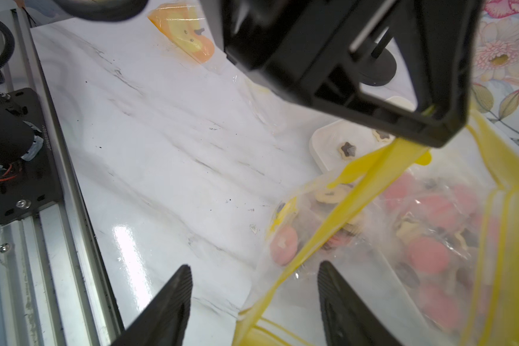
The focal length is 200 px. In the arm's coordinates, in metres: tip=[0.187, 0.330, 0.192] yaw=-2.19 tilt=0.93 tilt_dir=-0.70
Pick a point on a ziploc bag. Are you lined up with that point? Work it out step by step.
Ziploc bag: at (431, 244)
Spot straight below the gripper: (237, 276)
Offset right in the image: about 0.248 m
Offset up in the image: about 0.037 m
Image right, in the arm's axes = (cos(yaw), sin(yaw)) = (cos(-2.19), sin(-2.19)) = (-0.580, -0.814)
Image up, in the arm's axes = (-sin(yaw), cos(yaw)) = (0.814, -0.580)
Move = offset right * image right + offset up * image up = 0.248 * (-0.580, -0.814) + 0.037 * (0.814, -0.580) = (-0.114, -0.223) m
Goal = tip + move = (0.187, 0.330) + (-0.114, -0.223) = (0.073, 0.107) m
Length of the move = sqrt((-0.114)^2 + (-0.223)^2) = 0.250 m
Lined up (within 0.02 m)? 0.250 >= 0.02, so no
